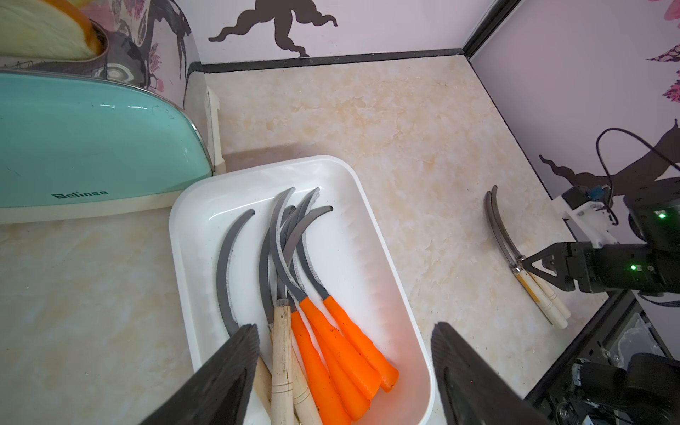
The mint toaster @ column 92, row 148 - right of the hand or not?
no
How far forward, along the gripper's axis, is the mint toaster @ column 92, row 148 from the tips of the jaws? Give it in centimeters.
around 14.2 cm
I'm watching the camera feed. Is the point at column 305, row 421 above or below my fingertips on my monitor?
below
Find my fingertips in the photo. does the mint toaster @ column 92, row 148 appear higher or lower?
higher
